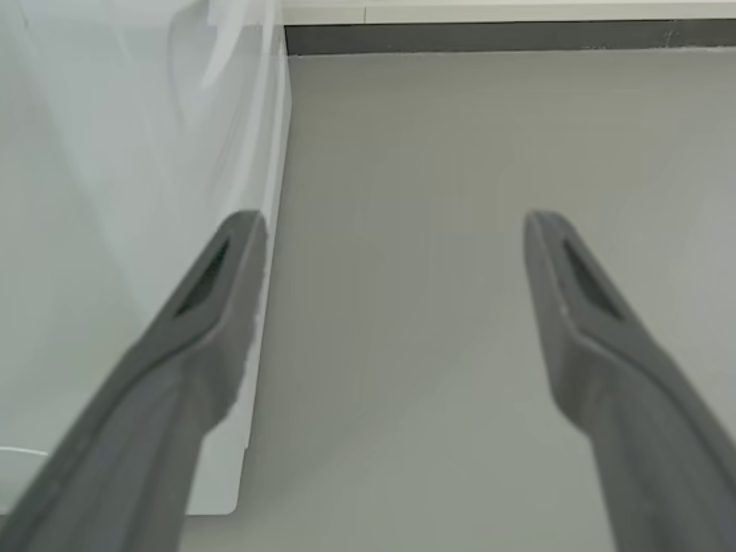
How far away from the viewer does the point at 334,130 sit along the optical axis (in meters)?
0.742

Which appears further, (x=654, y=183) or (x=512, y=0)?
(x=512, y=0)

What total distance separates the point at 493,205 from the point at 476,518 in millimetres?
312

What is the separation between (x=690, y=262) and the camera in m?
0.611

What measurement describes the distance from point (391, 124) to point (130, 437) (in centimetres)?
70.5

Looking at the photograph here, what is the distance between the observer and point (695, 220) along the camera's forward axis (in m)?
0.643

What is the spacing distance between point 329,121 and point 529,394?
39.7 centimetres

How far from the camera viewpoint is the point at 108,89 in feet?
0.725

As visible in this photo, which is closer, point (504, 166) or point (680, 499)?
point (680, 499)

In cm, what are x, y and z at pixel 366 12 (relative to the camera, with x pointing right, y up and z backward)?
(-0.2, 33.1, -78.7)

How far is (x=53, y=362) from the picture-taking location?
0.296 metres

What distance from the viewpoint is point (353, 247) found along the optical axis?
63.2 cm

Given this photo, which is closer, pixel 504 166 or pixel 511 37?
pixel 504 166

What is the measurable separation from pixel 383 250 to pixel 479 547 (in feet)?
0.900

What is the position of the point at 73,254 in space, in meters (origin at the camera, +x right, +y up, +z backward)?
(-0.106, 0.008, -0.237)

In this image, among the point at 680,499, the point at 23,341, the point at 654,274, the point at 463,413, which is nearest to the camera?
the point at 680,499

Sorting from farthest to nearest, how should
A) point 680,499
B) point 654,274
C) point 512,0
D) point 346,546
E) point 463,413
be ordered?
point 512,0 → point 654,274 → point 463,413 → point 346,546 → point 680,499

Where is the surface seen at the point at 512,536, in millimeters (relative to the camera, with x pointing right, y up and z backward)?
(98, -176, -463)

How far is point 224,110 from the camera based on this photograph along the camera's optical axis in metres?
0.407

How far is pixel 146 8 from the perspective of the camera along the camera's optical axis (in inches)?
10.20

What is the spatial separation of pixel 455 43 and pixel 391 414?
1.704 ft

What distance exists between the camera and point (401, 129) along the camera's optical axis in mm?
742

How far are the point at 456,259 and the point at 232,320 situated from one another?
0.540 meters
